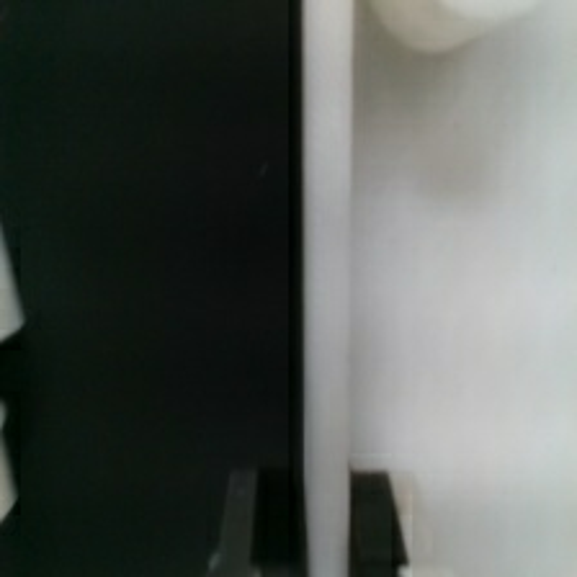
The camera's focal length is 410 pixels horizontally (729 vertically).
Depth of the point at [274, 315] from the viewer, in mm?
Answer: around 114 mm
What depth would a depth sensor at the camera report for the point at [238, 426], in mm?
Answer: around 120 mm
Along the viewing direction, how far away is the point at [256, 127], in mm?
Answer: around 110 mm
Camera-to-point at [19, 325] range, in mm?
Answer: around 127 mm
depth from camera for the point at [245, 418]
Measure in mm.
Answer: around 119 mm
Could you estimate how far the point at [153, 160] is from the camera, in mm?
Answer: around 115 mm
